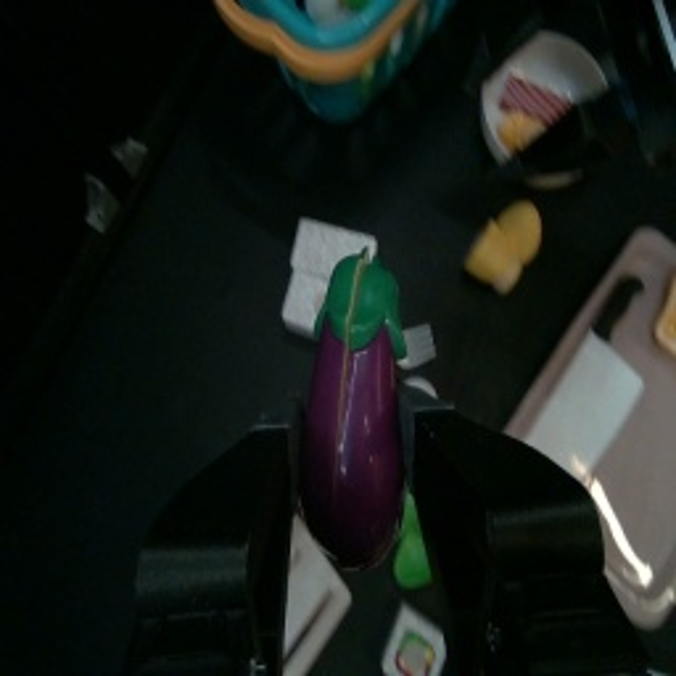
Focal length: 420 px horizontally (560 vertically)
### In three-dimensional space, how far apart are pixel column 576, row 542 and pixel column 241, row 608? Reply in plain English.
Between pixel column 576, row 542 and pixel column 241, row 608, the distance is 5.9 cm.

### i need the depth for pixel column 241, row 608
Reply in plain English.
From the lens, pixel column 241, row 608 is about 6.9 cm away.

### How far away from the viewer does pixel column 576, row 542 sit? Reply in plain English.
The depth of pixel column 576, row 542 is 7.2 cm.

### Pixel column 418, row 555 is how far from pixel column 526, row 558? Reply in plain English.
The real-world distance between pixel column 526, row 558 and pixel column 418, row 555 is approximately 25.4 cm.

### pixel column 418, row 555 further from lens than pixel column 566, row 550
Yes.

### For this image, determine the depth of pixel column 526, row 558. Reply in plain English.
Along the camera's viewing axis, pixel column 526, row 558 is 7.1 cm out.

